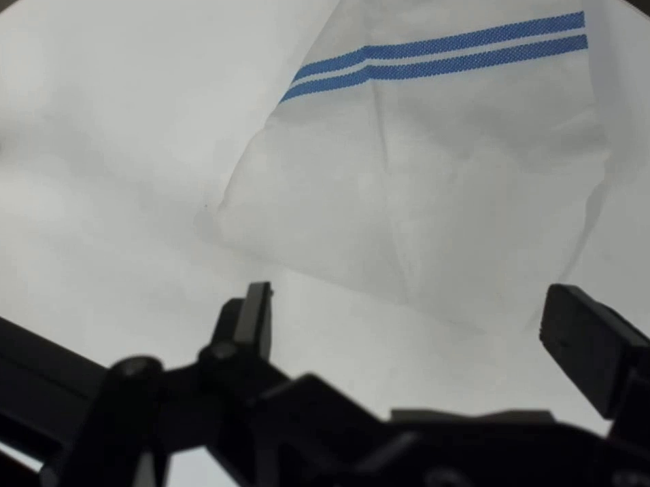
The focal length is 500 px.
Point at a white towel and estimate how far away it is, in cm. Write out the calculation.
Location: (417, 174)
Edges: (290, 86), (594, 187)
Size in pixels = √((594 - 290)² + (187 - 86)²) = 320 px
True size ≈ 21.4 cm
Depth = focal length × true size / size in pixels = 500 × 21.4 / 320 = 33.4 cm
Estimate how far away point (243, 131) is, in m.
0.403
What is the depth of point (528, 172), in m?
0.312
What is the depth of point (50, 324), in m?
0.475
